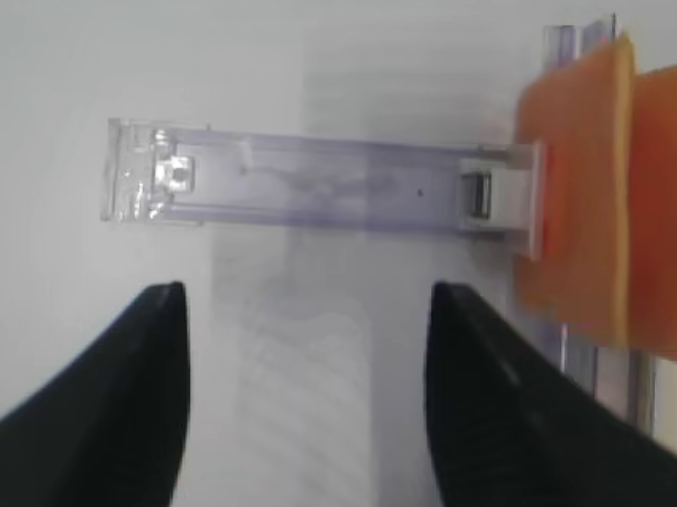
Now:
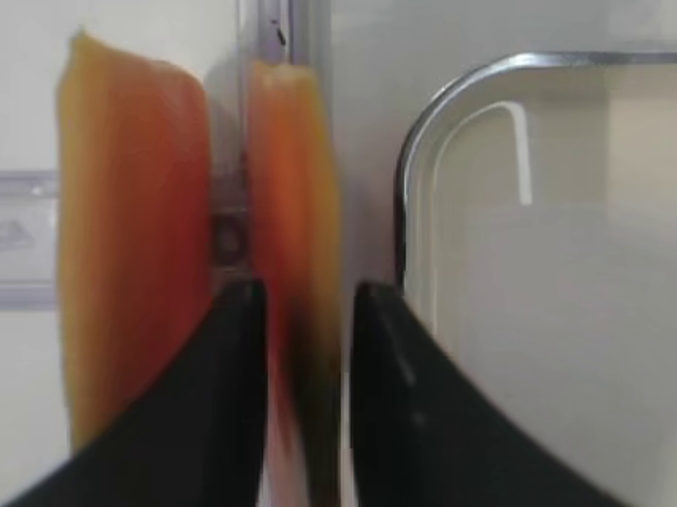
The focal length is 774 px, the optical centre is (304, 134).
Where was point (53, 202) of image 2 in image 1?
[416, 165]
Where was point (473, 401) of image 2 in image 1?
on the gripper
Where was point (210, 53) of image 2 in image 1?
[524, 78]
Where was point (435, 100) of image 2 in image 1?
hidden
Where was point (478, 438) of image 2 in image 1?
on the gripper
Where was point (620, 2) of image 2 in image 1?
out of view
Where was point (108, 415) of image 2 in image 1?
on the gripper
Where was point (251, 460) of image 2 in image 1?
on the gripper
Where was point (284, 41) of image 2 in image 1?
hidden
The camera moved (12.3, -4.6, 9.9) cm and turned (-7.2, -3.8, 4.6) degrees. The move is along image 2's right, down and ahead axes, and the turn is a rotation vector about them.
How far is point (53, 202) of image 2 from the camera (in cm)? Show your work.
In image 1: (416, 165)
Lens distortion: small
With the camera's turn undone = (416, 165) rotated by (7.2, 3.8, -4.6) degrees = (468, 56)
Disparity in x = 468 - 53 = 415 px
Pixels from centre = 468 - 304 = 164 px
Depth = (focal length * move right - pixels from centre * move ahead) / disparity = (774 * 12.3 - 164 * 9.9) / 415 = (9520.2 - 1623.6) / 415 = 7896.6 / 415 = 19.0 cm
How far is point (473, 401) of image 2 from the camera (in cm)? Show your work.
In image 1: it moves with the camera, so can't triangulate
Depth by eye: about 8.3 cm
